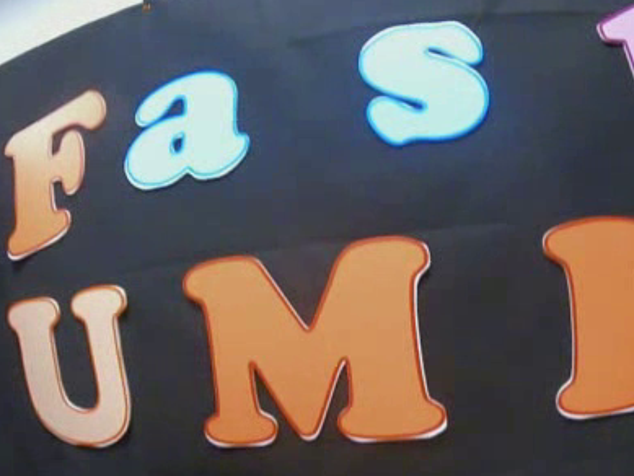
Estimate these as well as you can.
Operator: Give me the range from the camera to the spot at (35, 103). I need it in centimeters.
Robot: 99.9 cm
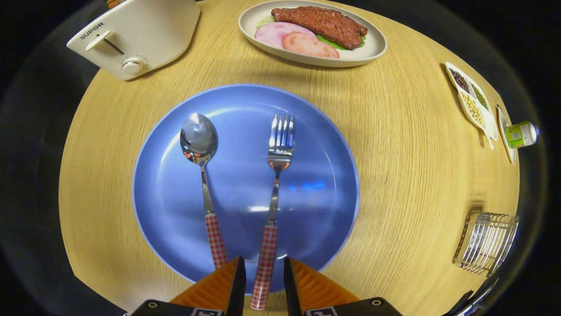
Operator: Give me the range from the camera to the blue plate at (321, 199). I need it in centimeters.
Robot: 16.4 cm
